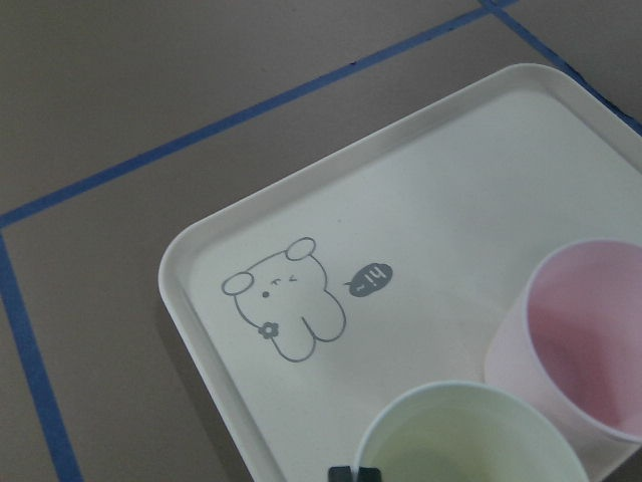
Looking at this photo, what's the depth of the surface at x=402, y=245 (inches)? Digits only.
10.9
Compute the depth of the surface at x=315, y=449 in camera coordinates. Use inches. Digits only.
8.9
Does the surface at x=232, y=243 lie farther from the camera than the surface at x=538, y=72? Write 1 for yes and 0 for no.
0
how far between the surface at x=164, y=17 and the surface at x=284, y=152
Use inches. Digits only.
6.6
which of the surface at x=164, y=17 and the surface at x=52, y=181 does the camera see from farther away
surface at x=164, y=17
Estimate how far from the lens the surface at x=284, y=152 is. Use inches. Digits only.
12.2
